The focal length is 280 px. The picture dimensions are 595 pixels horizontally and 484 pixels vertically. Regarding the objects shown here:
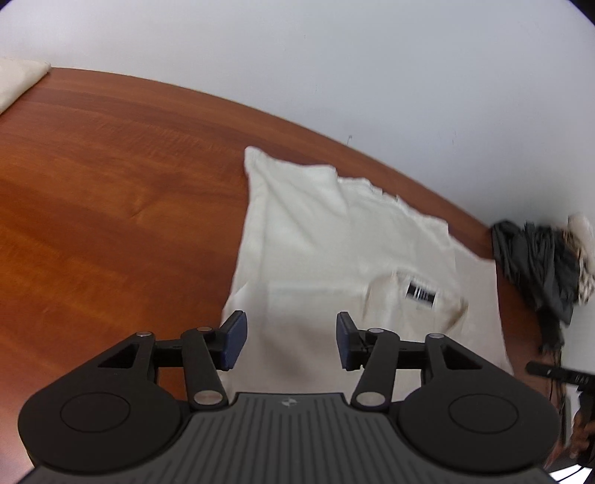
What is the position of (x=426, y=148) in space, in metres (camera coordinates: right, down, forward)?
(0.284, -0.226, 0.535)

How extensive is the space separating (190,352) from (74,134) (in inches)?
16.06

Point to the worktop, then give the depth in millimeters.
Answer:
[111, 205], 259 millimeters

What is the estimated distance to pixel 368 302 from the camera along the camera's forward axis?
0.325 m

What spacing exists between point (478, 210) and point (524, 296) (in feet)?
0.887

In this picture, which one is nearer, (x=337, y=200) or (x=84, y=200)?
(x=84, y=200)

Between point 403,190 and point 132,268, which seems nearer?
point 132,268

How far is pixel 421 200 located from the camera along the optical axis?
556 mm

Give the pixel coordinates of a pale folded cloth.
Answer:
[18,80]

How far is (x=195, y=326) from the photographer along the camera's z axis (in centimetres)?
23.3

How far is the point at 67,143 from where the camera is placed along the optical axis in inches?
10.68

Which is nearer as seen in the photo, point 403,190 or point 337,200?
point 337,200

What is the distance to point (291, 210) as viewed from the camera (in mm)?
360

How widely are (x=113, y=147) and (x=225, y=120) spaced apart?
19.8 centimetres

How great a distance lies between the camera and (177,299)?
0.240 metres

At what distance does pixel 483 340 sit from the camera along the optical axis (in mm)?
383

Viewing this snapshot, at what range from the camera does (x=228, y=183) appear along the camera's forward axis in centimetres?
34.8

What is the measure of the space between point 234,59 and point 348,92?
0.223 meters

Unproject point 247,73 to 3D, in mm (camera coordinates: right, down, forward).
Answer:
(-91, -333, 443)
